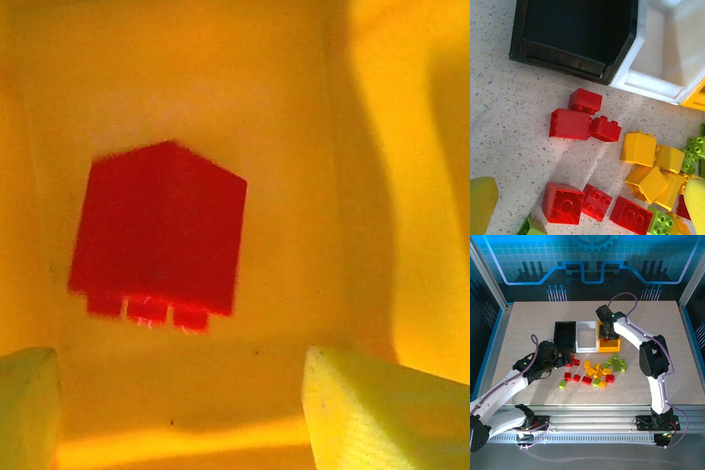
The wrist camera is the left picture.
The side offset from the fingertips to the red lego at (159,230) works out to 0.005 m left.
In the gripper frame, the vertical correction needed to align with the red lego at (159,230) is 0.013 m up.
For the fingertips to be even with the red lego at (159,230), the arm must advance 0.032 m.
